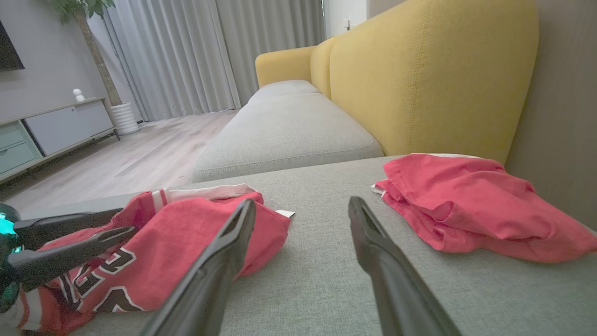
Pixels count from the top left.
Give me the depth of the yellow backrest at (419, 70). Answer in a sentence.
Relative to the camera, the yellow backrest at (419, 70) sits at a depth of 50 centimetres.
What distance separates the yellow backrest at (419, 70) from the spot at (185, 18)? Answer in a sentence.
The segment joining the yellow backrest at (419, 70) and the spot at (185, 18) has a length of 367 centimetres.
Which would the camera see as farther away: the spot at (218, 151) or the spot at (180, 21)? Answer in a sentence.
From the camera's viewpoint, the farther of the spot at (218, 151) and the spot at (180, 21) is the spot at (180, 21).
What distance separates the spot at (51, 288) from the spot at (156, 73)? Answer in a sentence.
The direct distance between the spot at (51, 288) and the spot at (156, 73) works out to 401 centimetres.
Distance from camera: which is greater, the spot at (156, 73) or the spot at (278, 285)? Answer in a sentence.
From the camera's viewpoint, the farther of the spot at (156, 73) and the spot at (278, 285) is the spot at (156, 73).
The spot at (51, 288) and the spot at (156, 40): which of them is farther from the lens? Answer in a sentence.
Between the spot at (156, 40) and the spot at (51, 288), the one that lies farther from the camera is the spot at (156, 40).
